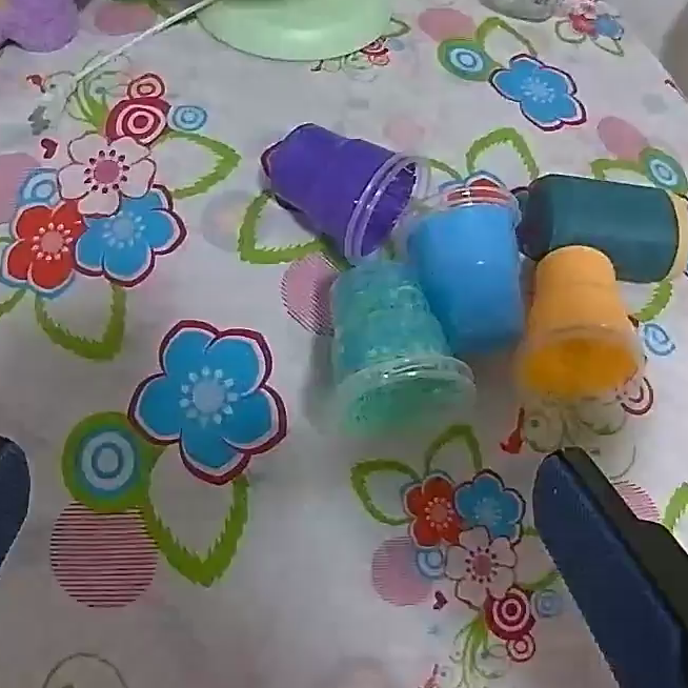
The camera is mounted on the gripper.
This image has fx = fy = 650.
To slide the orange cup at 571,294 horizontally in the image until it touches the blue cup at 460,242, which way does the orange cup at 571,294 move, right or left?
Left.
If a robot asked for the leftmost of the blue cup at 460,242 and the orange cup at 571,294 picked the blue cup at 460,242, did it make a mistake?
No.
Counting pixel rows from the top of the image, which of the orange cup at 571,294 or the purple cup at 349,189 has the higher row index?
The orange cup.
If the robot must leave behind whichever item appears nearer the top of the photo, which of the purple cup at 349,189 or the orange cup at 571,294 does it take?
The orange cup.
